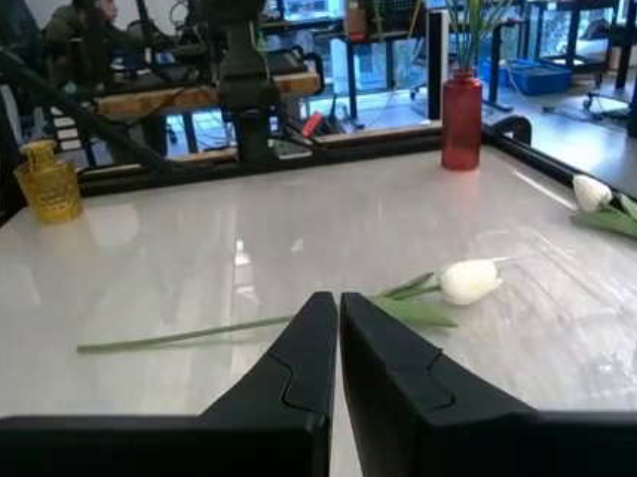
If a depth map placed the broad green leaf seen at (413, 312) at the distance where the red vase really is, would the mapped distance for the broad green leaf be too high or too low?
Too high
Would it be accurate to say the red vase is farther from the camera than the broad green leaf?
Yes
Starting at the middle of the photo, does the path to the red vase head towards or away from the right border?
Towards
